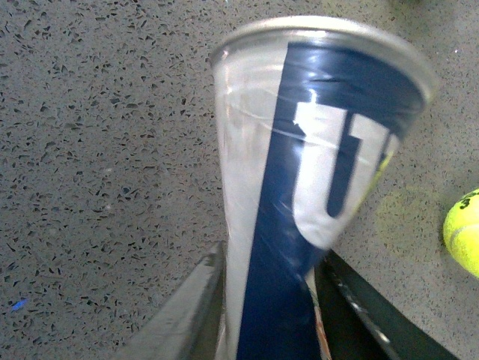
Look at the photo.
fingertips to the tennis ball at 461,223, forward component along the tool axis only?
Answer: 3.4in
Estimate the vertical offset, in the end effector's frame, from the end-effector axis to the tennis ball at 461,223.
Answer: down: 2.1in
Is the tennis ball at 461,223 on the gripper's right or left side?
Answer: right
